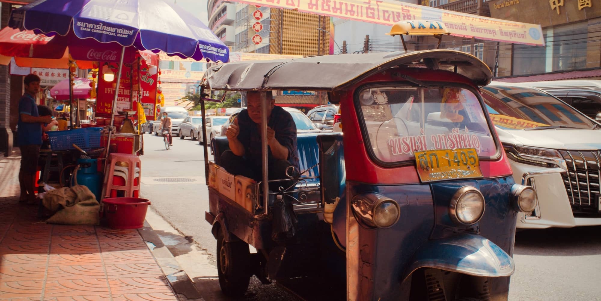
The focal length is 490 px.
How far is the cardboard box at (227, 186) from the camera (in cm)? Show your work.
Endpoints: (219, 168), (234, 200)
Real span ≈ 30.7 cm
Span in the image = √((234 - 219)² + (200 - 168)²) = 35 px
Distance from the camera = focal length · real span / span in the image = 490 · 30.7 / 35 = 429.8 cm
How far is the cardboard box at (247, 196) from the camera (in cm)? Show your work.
Endpoints: (246, 177), (246, 210)
Real span ≈ 24.4 cm
Span in the image = 210 - 177 = 33 px
Distance from the camera = focal length · real span / span in the image = 490 · 24.4 / 33 = 362.3 cm
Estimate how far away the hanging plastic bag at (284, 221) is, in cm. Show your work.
Endpoints: (281, 195), (281, 242)
Real span ≈ 32.8 cm
Span in the image = 242 - 195 = 47 px
Distance from the camera = focal length · real span / span in the image = 490 · 32.8 / 47 = 342.0 cm
